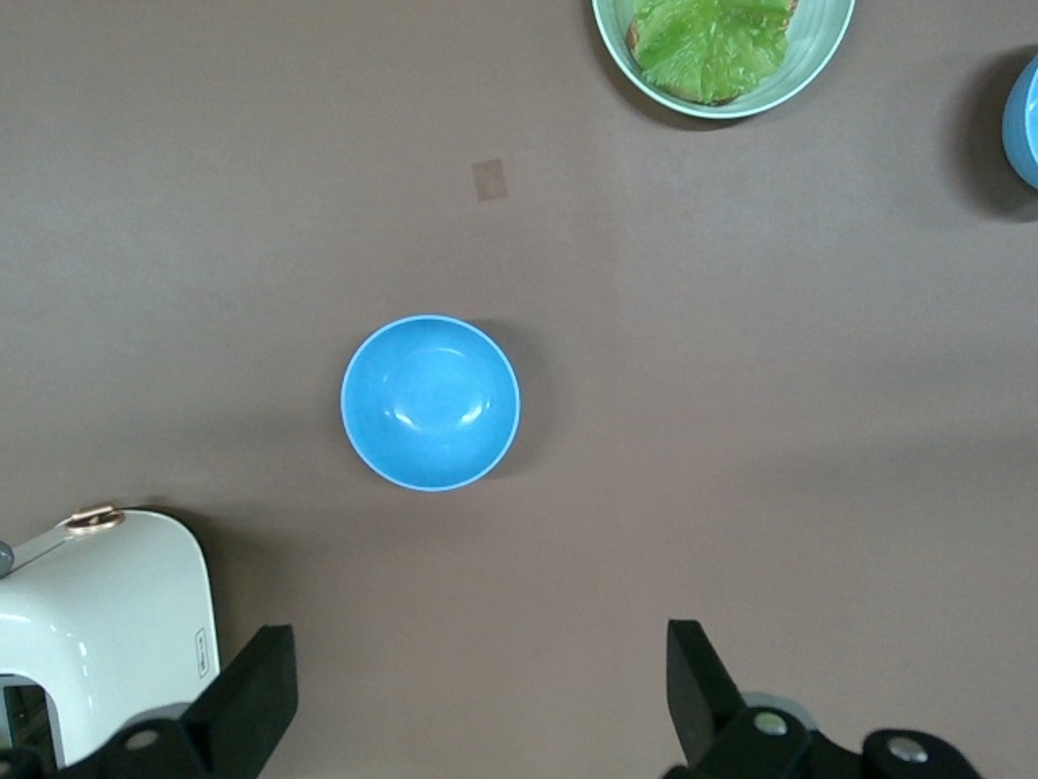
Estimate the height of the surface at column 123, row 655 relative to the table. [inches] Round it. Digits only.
5
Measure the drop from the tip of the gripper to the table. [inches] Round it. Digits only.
15
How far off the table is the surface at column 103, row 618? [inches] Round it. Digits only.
6
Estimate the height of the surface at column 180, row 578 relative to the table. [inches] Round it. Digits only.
2
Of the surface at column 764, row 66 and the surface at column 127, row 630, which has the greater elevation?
surface at column 127, row 630
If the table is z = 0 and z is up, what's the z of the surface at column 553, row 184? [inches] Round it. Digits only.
0
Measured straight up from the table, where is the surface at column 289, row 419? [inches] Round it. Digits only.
0
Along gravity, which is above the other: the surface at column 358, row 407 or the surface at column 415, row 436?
surface at column 358, row 407
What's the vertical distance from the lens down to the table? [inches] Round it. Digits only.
21
